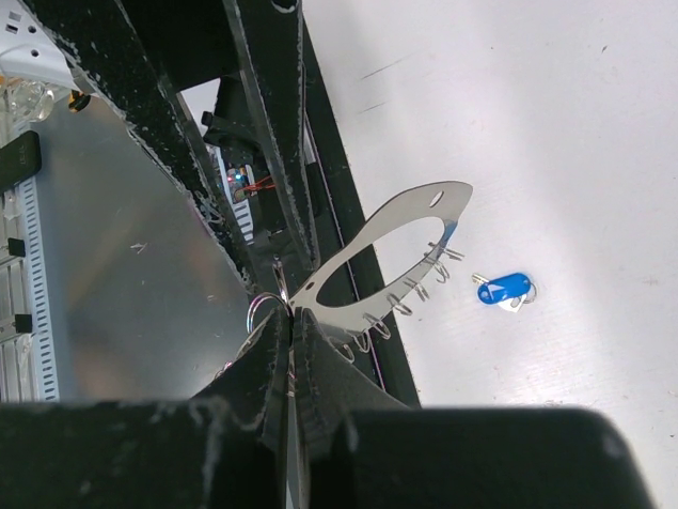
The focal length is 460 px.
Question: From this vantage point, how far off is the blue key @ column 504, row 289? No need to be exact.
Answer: Approximately 46 cm.

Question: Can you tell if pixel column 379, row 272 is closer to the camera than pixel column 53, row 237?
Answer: Yes.

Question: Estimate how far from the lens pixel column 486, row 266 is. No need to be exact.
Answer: Approximately 47 cm.

